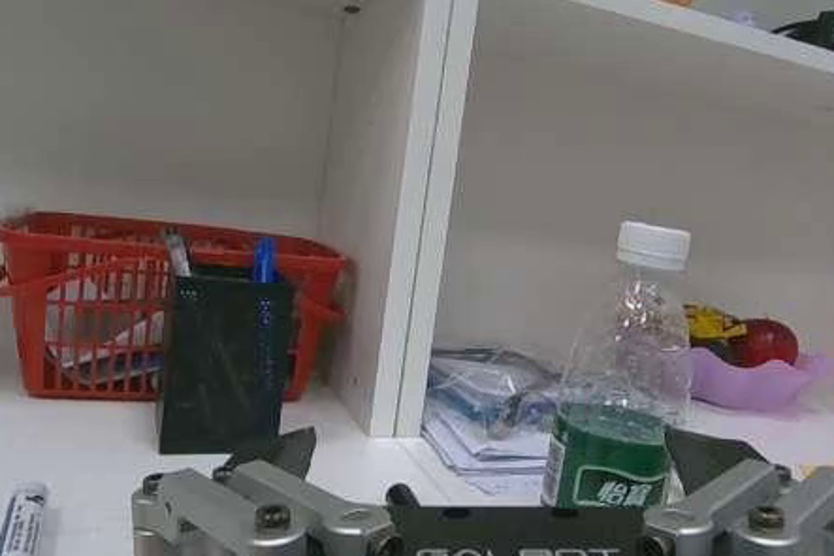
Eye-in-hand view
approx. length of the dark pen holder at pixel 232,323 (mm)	111
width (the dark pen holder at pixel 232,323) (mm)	71
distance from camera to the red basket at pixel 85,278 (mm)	482
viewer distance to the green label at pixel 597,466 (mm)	332
